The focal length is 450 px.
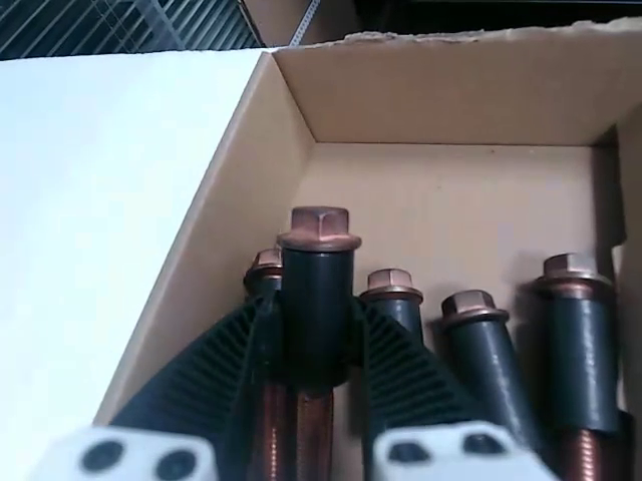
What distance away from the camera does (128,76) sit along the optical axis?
0.315 metres

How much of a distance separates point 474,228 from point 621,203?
1.95 inches

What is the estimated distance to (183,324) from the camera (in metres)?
0.141

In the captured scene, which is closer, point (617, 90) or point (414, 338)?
point (414, 338)

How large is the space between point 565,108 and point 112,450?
17.5 cm

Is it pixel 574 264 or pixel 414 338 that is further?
pixel 574 264

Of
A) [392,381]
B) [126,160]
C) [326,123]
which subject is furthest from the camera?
[126,160]

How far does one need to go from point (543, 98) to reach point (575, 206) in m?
0.041

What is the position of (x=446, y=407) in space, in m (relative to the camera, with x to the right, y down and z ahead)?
(0.023, 0.032, 0.088)

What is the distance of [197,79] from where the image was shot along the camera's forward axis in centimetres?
28.8

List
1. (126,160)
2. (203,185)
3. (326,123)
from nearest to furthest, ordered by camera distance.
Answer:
(203,185) → (326,123) → (126,160)

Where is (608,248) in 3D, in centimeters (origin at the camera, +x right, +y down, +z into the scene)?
(9.3, 0.2, 15.2)

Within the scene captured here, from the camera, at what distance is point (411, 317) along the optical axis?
0.143 meters

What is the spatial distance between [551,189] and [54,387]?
21.2cm

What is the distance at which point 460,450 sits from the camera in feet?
0.247

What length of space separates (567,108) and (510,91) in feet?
0.072

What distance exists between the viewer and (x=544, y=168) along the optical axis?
177 mm

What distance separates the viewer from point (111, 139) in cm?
27.6

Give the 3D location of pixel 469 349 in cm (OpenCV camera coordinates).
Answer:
(4.0, 3.1, 13.0)

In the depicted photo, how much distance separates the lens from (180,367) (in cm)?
9.8

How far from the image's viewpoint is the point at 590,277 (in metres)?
0.130

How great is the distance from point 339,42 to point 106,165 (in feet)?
0.535

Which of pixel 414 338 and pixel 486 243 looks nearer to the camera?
pixel 414 338
